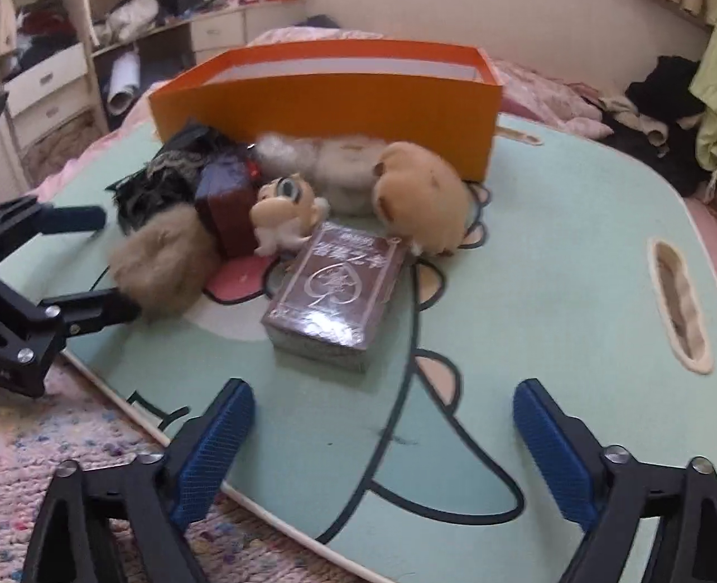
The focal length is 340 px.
Depth of the slot handle at [679, 309] from the viewer? No need to be exact. Reply in plain English. Answer: Measured from the camera, the slot handle at [679, 309] is 144 mm away.
Give the depth of the card box at [337, 291] relative to the camera. No need to be exact. Reply in plain English. Answer: Looking through the camera, the card box at [337, 291] is about 135 mm away.
Is the point at [298, 410] or is the point at [351, 67] the farther one from the camera? Reply in plain English. Answer: Comparing the point at [351, 67] and the point at [298, 410], the more distant object is the point at [351, 67].
Which one is more in the foreground, the point at [560, 71] or the point at [276, 257]? Reply in plain English. Answer: Measured from the camera, the closer of the point at [560, 71] and the point at [276, 257] is the point at [276, 257].
Compute the depth of the point at [419, 173] in camera coordinates. No need to be exact. Reply in plain English. Answer: The distance between the lens and the point at [419, 173] is 147 mm.
